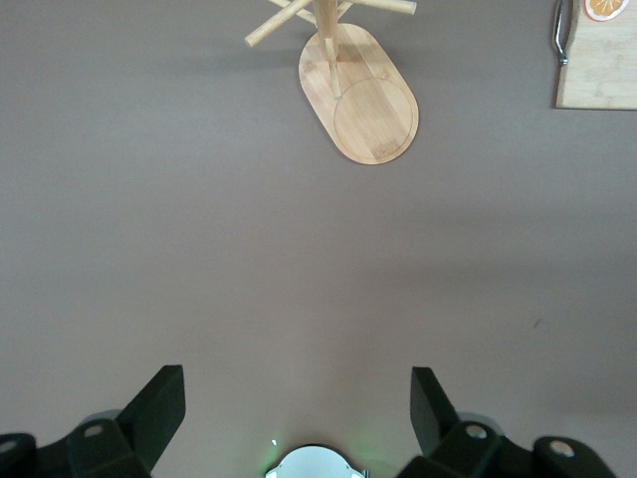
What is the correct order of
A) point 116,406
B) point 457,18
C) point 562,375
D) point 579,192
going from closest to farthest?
point 457,18
point 579,192
point 562,375
point 116,406

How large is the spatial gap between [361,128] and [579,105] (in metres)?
0.324

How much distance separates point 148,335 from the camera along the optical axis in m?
0.693

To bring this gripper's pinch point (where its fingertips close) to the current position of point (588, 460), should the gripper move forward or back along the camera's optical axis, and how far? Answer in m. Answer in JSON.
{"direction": "back", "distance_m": 0.073}

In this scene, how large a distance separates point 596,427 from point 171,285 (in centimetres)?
80.2

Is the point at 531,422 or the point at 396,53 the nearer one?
the point at 396,53

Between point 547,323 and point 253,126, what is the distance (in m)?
0.591

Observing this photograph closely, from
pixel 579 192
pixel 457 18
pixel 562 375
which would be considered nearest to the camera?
pixel 457 18

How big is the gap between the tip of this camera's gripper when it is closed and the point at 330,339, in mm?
526

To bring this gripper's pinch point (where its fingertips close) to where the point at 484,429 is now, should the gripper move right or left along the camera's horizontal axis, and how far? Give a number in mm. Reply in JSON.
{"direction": "right", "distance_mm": 55}

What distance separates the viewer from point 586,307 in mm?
646

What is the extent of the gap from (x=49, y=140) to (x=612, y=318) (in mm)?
985

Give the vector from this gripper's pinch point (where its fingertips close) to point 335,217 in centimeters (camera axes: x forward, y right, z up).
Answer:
(46.8, 3.4, 10.4)

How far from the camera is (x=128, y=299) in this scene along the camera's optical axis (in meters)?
0.680

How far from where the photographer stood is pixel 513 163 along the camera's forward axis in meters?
0.602

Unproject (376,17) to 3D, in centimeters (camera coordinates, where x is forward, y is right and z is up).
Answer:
(56.8, 8.2, 33.5)

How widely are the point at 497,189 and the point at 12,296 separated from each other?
858 millimetres

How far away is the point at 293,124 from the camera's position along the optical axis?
0.605 meters

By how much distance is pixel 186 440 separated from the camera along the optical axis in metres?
0.737

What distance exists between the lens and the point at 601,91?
56.2cm

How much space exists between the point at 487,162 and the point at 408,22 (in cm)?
24.3

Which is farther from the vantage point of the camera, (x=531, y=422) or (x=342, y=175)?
(x=531, y=422)

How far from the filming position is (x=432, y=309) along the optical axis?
659mm

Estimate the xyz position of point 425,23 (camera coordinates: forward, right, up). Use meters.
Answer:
(0.567, 0.154, 0.325)

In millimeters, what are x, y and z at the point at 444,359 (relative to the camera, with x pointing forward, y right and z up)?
(677, 216, -206)

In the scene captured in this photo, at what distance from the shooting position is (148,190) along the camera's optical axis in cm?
63.7

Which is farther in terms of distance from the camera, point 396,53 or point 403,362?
point 403,362
